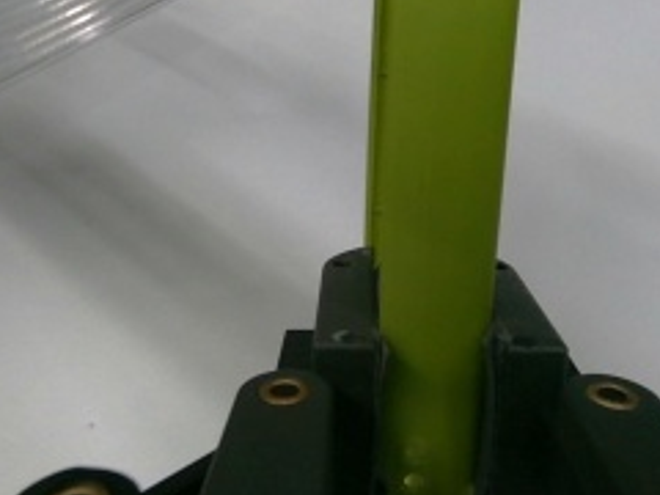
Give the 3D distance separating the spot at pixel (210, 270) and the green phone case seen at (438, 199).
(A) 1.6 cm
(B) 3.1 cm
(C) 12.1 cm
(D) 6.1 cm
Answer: (C)
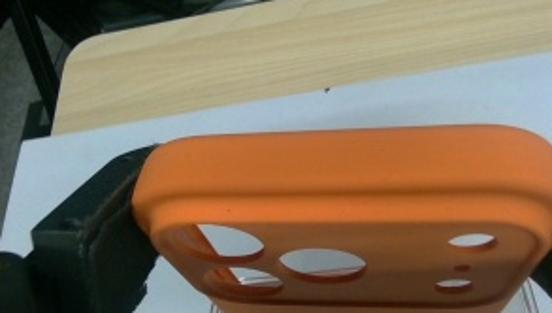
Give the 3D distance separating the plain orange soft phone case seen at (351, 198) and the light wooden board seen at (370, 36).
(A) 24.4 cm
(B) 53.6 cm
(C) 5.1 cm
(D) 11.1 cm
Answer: (A)
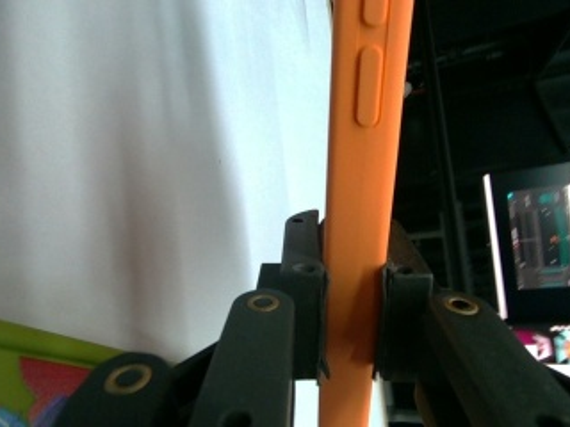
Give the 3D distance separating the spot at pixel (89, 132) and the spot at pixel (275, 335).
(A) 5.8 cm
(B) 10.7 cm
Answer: (B)
